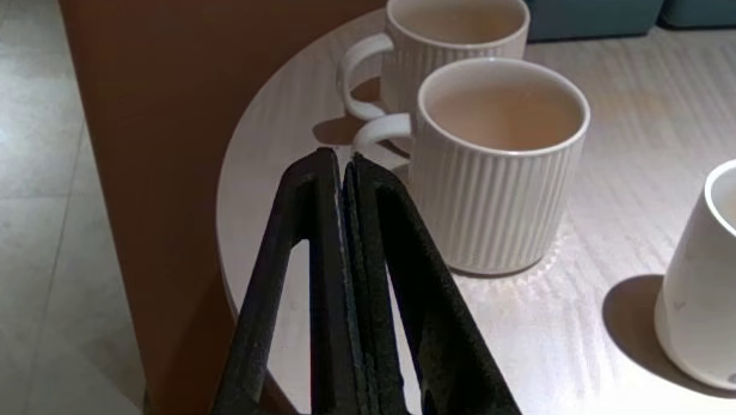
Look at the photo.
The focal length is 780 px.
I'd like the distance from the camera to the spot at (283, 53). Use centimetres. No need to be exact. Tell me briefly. Around 77 cm.
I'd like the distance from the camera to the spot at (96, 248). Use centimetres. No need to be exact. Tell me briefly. Around 139 cm.
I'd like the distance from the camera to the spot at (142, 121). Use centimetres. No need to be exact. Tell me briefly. Around 80 cm.
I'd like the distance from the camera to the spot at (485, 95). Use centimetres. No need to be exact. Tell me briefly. Around 48 cm.
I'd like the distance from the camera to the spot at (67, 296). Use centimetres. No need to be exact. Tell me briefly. Around 130 cm.
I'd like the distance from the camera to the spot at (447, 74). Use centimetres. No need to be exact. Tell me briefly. Around 47 cm.
